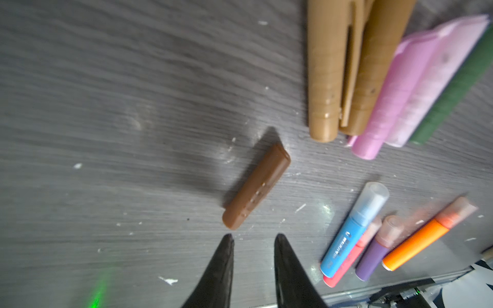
Question: How far away does the counter at pixel (106,133) sit from the point where this was shot? A rough figure will do.
Answer: about 7cm

Question: How far away does the loose brown cap at pixel (255,188) sit from the point where this was shot? A rough figure will do.
Answer: about 9cm

Question: How far away does pixel (75,94) sit from the point where this was shot? A rough figure will do.
Answer: about 6cm

Question: How far away does pixel (444,219) sit from the point where this was shot? A rough figure will do.
Answer: about 20cm

